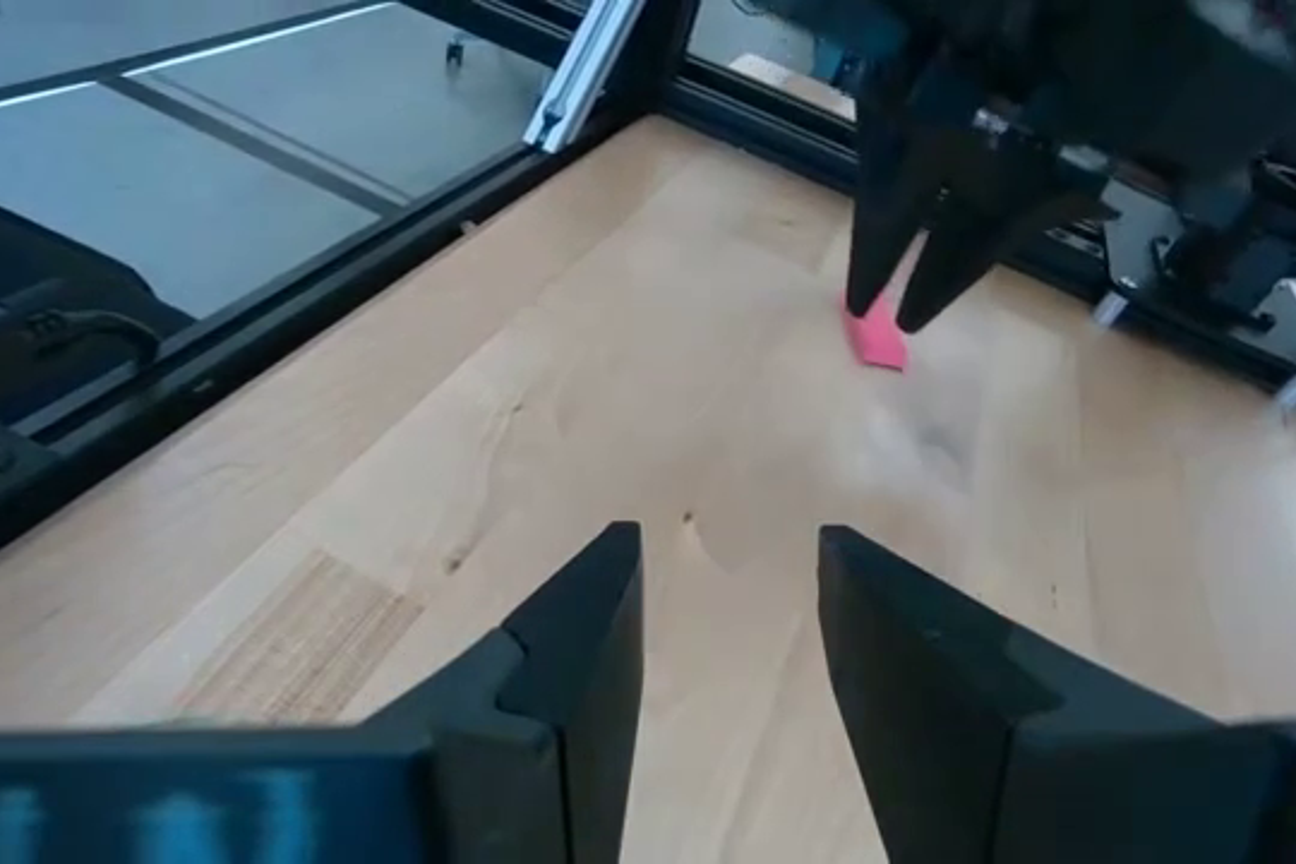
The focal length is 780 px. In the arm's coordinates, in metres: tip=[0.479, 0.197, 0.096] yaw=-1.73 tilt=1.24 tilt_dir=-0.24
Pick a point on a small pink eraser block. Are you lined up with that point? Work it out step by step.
Small pink eraser block: pixel (879, 342)
Where the gripper would land if lowered vertically: (606, 849)
Gap right in the image ≈ 0.113 m
Gap up in the image ≈ 0.233 m
Image right, in the arm's axes = (cos(yaw), sin(yaw)) = (cos(-1.73), sin(-1.73)) = (-0.159, -0.987)
Image up, in the arm's axes = (-sin(yaw), cos(yaw)) = (0.987, -0.159)
Move = gap right × image right + gap up × image up = 0.113 × (-0.159, -0.987) + 0.233 × (0.987, -0.159) = (0.212, -0.149) m
Target = tip + move = (0.479, 0.197) + (0.212, -0.149) = (0.691, 0.048) m
Distance to move = √(0.212² + (-0.149)²) = 0.259 m
Lined up (within 0.02 m)? 0.259 ≥ 0.02, so no
